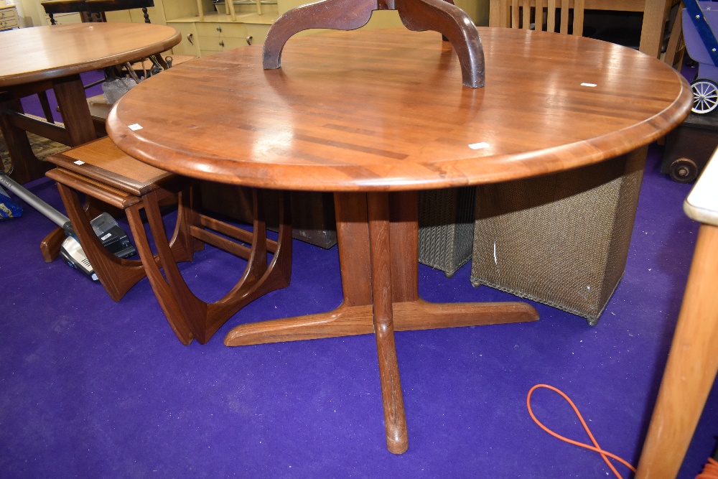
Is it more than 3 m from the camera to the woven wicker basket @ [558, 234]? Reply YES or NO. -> NO
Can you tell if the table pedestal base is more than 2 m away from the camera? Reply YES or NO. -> NO
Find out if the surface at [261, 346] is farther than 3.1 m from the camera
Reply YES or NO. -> NO
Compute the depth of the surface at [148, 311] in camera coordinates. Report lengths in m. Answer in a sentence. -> The distance from the camera to the surface at [148, 311] comes out to 2.08 m.
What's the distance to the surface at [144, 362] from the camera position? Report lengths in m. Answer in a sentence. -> The image puts the surface at [144, 362] at a depth of 1.89 m.
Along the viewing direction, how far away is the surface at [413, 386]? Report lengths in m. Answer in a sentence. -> From the lens, the surface at [413, 386] is about 1.75 m away.
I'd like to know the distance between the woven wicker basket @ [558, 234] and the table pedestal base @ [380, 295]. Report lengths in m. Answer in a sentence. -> The 3D distance between the woven wicker basket @ [558, 234] and the table pedestal base @ [380, 295] comes to 0.48 m.
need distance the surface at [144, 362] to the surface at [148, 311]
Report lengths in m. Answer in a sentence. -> The 3D distance between the surface at [144, 362] and the surface at [148, 311] comes to 0.23 m.
